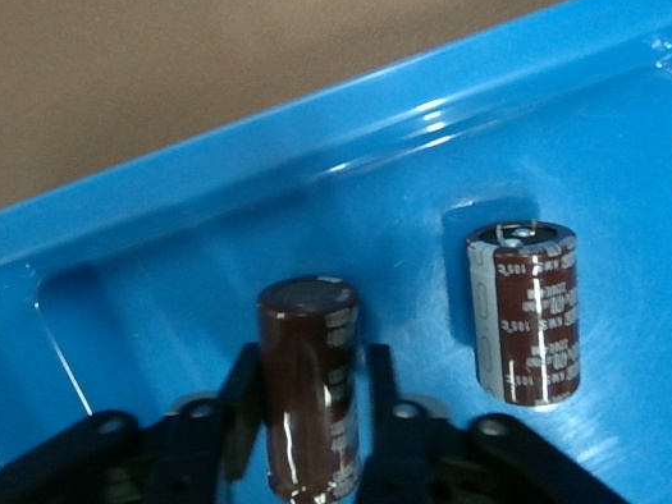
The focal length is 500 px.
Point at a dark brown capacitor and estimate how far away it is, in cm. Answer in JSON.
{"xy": [309, 370], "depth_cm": 13.4}
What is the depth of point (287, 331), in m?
0.133
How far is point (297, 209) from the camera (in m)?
0.152
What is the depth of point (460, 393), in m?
0.165
